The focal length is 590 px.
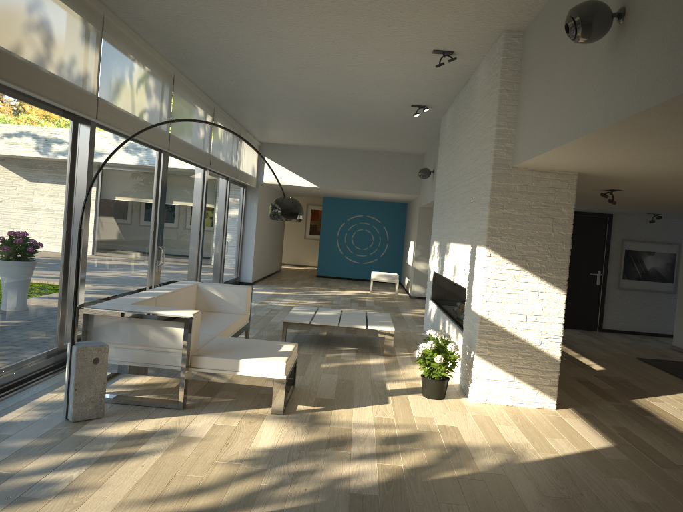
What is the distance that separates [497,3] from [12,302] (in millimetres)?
4108

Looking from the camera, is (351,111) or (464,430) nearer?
(464,430)

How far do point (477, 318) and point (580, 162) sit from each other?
4.82 ft

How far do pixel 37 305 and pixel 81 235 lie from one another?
4.24 feet

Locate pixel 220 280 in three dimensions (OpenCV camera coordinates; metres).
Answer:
(-2.18, 0.58, 10.65)

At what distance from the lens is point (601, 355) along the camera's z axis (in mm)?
7608

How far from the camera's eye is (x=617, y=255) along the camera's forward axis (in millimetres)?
9735

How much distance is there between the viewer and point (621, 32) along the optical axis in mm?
2865

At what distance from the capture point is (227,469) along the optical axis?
318 cm

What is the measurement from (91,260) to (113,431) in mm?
2143

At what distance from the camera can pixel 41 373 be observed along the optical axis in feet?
15.3

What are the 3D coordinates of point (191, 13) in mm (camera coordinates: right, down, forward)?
(-1264, -1983, 4994)

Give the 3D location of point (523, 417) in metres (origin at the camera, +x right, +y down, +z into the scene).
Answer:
(1.41, 1.31, 4.57)

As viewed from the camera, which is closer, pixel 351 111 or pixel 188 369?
pixel 188 369

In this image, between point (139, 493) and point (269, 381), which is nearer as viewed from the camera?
point (139, 493)

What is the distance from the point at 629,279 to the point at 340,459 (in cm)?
791

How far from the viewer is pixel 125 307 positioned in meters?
4.26

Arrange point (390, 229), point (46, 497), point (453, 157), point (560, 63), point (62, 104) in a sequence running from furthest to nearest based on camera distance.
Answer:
point (390, 229)
point (453, 157)
point (62, 104)
point (560, 63)
point (46, 497)

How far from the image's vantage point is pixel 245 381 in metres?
4.15

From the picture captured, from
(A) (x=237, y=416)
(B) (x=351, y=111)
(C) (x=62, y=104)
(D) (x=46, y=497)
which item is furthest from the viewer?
(B) (x=351, y=111)

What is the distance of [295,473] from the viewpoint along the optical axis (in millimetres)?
3200

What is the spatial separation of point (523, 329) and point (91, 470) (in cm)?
334

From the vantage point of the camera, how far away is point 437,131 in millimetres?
9536
